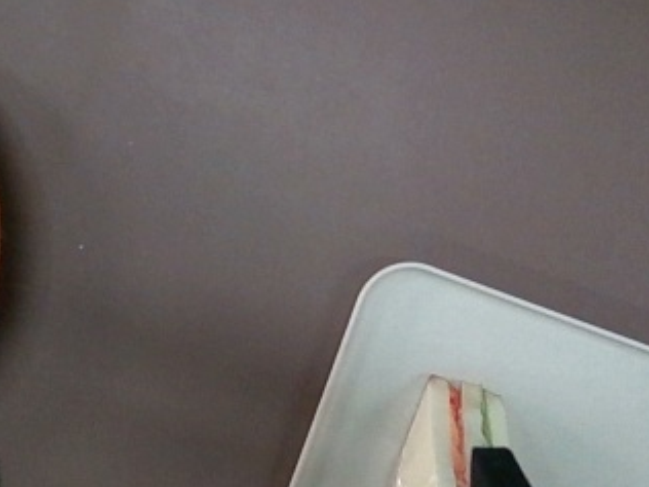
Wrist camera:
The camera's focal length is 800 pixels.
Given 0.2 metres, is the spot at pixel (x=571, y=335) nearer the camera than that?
no
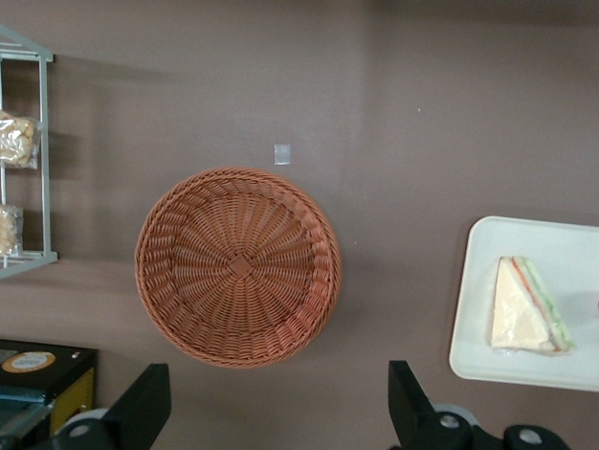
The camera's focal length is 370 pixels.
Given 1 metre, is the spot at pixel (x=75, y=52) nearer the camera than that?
yes
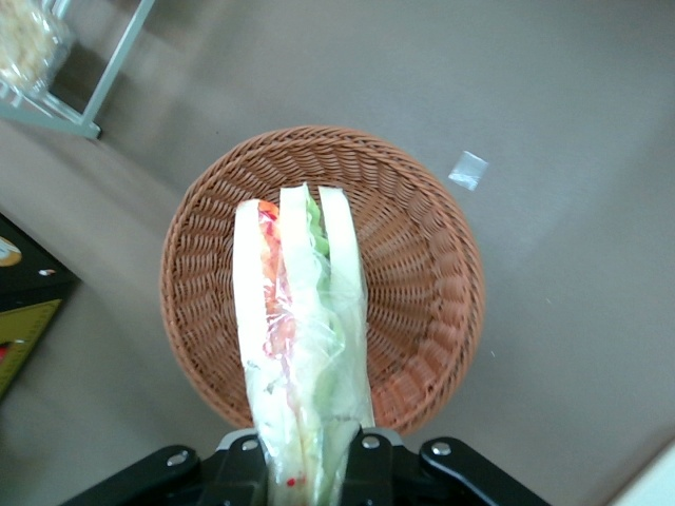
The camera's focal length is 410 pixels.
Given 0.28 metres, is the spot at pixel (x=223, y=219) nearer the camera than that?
no
